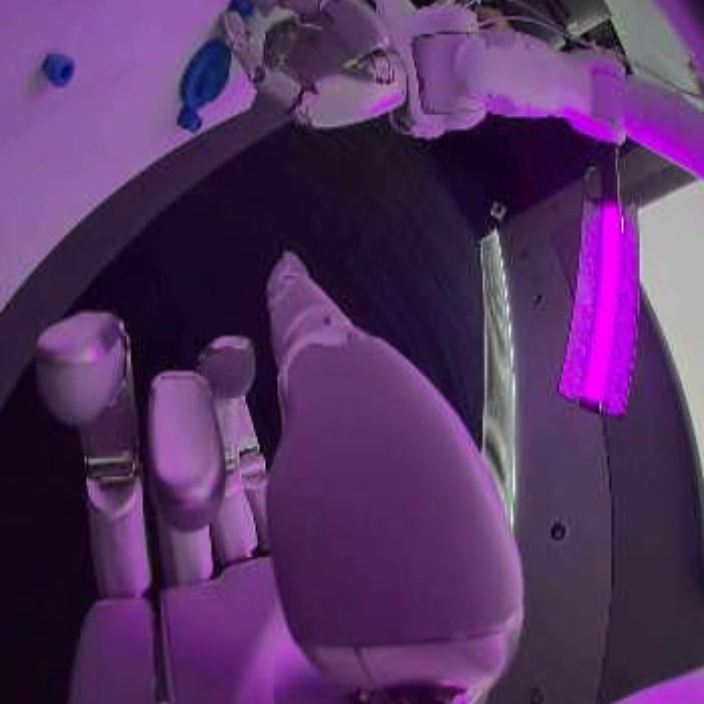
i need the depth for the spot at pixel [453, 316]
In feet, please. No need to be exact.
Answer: 6 feet.
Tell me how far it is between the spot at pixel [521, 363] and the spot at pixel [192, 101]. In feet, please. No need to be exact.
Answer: 7 feet.
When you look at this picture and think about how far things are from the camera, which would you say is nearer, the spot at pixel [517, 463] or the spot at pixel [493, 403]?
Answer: The spot at pixel [517, 463].
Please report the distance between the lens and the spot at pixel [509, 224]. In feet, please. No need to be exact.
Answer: 9 feet.
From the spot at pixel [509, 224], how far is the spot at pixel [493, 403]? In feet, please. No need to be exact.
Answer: 5 feet.
